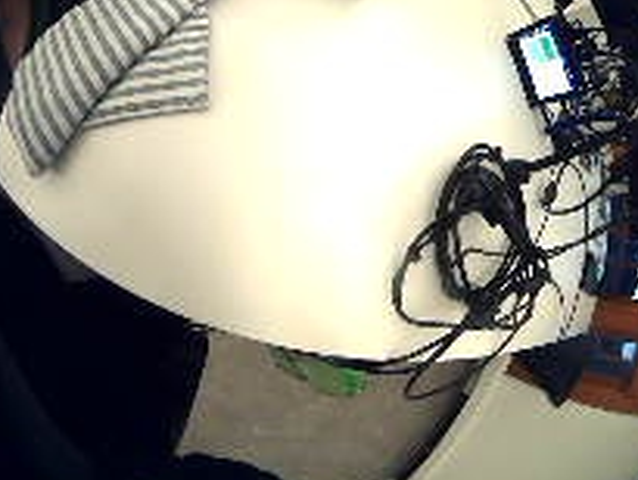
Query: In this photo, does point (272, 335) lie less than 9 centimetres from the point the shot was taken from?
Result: no
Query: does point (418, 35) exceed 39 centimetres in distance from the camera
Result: no
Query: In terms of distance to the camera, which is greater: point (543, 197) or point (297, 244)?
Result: point (543, 197)
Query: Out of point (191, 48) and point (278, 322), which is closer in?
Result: point (191, 48)
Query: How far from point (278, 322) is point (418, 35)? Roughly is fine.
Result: 30 centimetres
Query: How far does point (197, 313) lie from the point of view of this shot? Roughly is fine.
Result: 16 centimetres
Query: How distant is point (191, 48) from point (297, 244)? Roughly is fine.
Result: 15 centimetres
